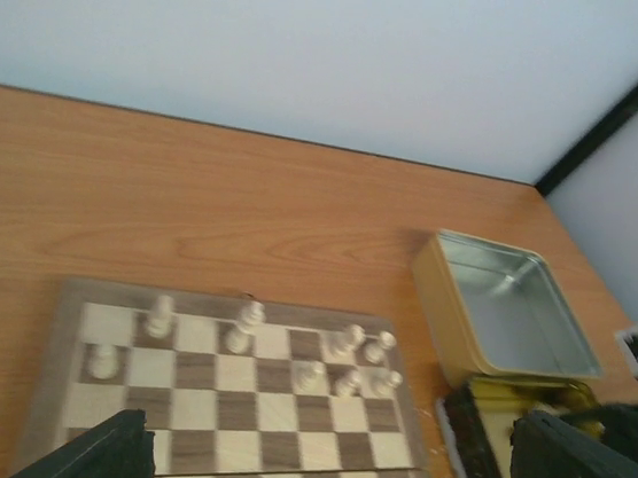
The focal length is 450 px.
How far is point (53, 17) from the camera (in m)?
0.443
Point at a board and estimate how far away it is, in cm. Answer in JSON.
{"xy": [230, 418], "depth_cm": 31.9}
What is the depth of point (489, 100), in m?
0.697
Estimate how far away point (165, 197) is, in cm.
45.3
